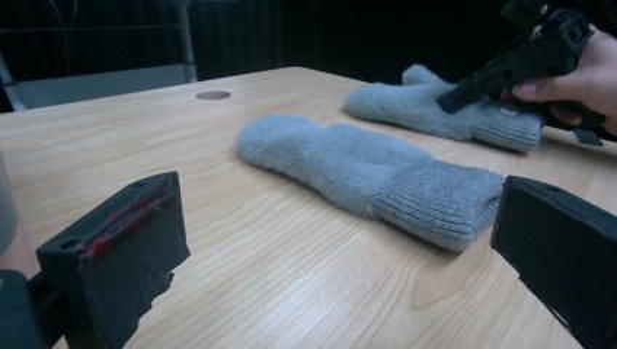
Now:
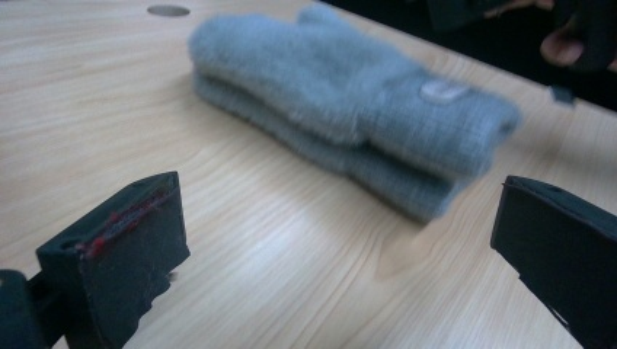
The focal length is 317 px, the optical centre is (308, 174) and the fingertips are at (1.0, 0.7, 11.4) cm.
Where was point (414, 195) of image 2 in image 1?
[437, 228]
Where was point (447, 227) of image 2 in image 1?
[480, 260]
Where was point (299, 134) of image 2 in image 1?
[327, 187]
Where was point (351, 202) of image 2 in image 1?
[383, 241]
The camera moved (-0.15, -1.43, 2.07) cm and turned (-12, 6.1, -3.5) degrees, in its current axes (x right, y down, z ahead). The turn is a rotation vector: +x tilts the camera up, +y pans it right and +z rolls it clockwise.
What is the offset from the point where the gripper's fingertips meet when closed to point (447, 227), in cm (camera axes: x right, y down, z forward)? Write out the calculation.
In image 1: (480, 260)
Lens distortion: small
Without the rotation = (480, 260) rotated by (12, -6.1, 3.5) degrees = (430, 198)
Parallax in y = 198 - 227 = -29 px
Pixels from centre = 198 - 174 = 24 px
Depth = (focal length * move down - pixels from centre * move ahead) / parallax = (317 * (-1.43) - 24 * 2.07) / (-29) = (-453.31 - 49.68) / (-29) = -502.99 / (-29) = 17.3 cm
Right of the camera = (x - centre x) * depth / focal length = (447 - 308) * 17.3 / 317 = 7.6 cm
Down from the camera = (y - centre y) * depth / focal length = (227 - 174) * 17.3 / 317 = 2.9 cm
From the fingertips = (right, down, depth) - fingertips = (7.6, 2.9, 17.3) - (1.0, 0.7, 11.4) = (6.6, 2.2, 5.9) cm
Between the fingers? no
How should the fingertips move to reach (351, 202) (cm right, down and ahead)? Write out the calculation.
In image 1: (383, 241)
Lens distortion: small
Without the rotation = (383, 241) rotated by (12, -6.1, 3.5) degrees = (345, 176)
Parallax in y = 176 - 202 = -26 px
Pixels from centre = 176 - 174 = 2 px
Depth = (focal length * move down - pixels from centre * move ahead) / parallax = (317 * (-1.43) - 2 * 2.07) / (-26) = (-453.31 - 4.14) / (-26) = -457.45 / (-26) = 17.6 cm
Right of the camera = (x - centre x) * depth / focal length = (351 - 308) * 17.6 / 317 = 2.4 cm
Down from the camera = (y - centre y) * depth / focal length = (202 - 174) * 17.6 / 317 = 1.6 cm
From the fingertips = (right, down, depth) - fingertips = (2.4, 1.6, 17.6) - (1.0, 0.7, 11.4) = (1.4, 0.9, 6.2) cm
Between the fingers? no
